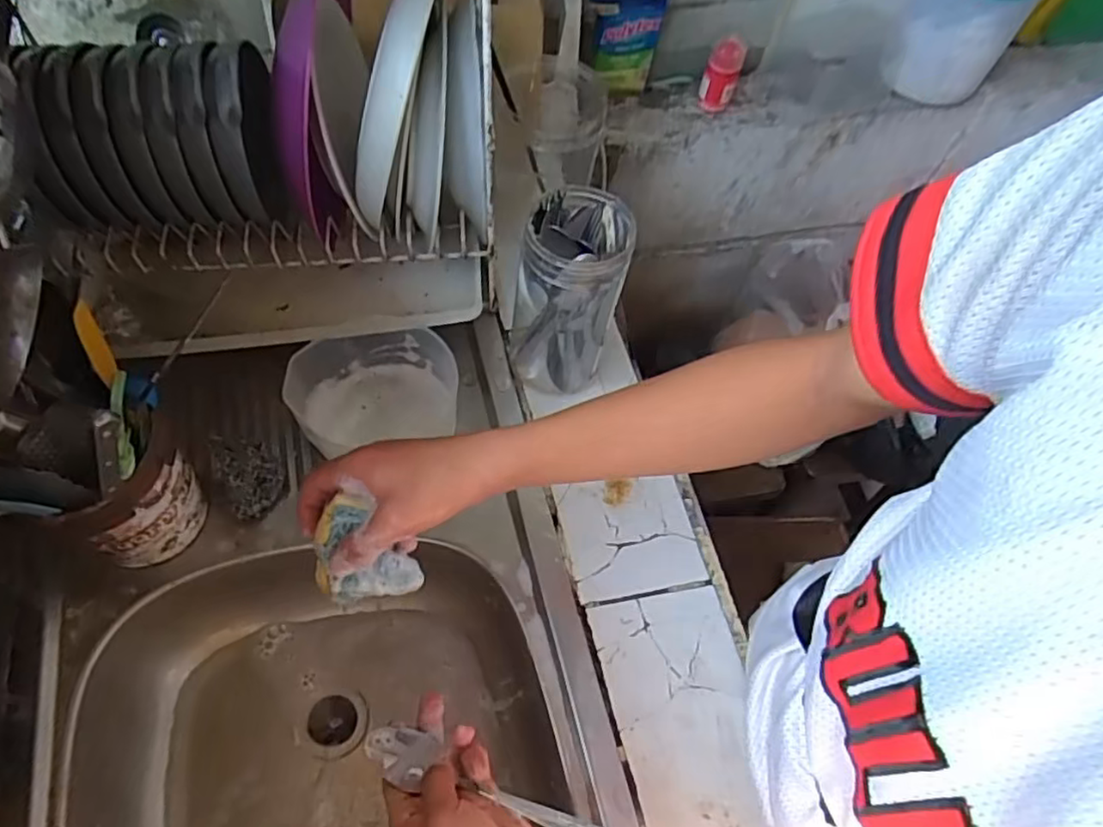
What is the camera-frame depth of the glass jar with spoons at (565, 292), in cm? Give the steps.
Edges: (598, 190), (534, 388)
Actual size across the view ≈ 18.3 cm
Apparent size = sqrt((598 - 534)^2 + (388 - 190)^2) = 208 px
Focal length ≈ 650 px
Distance from the camera = focal length * actual size / apparent size = 650 * 18.3 / 208 = 57.2 cm
